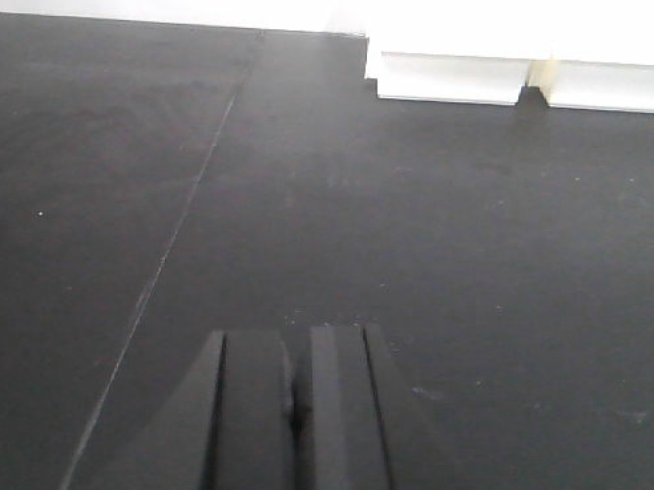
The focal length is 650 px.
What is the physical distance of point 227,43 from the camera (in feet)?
2.37

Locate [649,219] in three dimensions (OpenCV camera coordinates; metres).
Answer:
(0.215, -0.018, 0.458)

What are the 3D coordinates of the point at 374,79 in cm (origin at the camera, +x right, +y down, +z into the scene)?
(4.7, -16.5, 65.2)

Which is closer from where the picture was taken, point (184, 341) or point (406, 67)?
point (184, 341)

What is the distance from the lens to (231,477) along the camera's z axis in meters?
0.08

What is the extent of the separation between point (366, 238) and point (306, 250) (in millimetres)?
41

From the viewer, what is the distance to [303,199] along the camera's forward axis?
1.483 ft

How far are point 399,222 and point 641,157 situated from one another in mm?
230

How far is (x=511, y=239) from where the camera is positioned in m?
0.42

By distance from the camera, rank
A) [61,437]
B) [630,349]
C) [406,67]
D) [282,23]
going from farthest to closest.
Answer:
[282,23] → [406,67] → [630,349] → [61,437]

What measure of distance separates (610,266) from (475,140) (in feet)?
0.57

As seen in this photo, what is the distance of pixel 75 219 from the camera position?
41.4 centimetres

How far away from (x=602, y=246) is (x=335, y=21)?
1.555 ft

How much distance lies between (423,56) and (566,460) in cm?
38.7

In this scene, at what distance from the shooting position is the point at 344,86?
0.63m

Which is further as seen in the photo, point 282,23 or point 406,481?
point 282,23

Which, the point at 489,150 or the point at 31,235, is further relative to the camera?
the point at 489,150

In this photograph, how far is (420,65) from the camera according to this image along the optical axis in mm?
585

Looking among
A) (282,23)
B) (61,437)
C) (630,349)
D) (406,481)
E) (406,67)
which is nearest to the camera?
(406,481)

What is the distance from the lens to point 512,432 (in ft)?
0.98

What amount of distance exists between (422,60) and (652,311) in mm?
300

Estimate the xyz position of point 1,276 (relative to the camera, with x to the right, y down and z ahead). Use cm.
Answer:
(-18.1, 1.8, 36.2)

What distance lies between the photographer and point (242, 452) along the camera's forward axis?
0.09 m
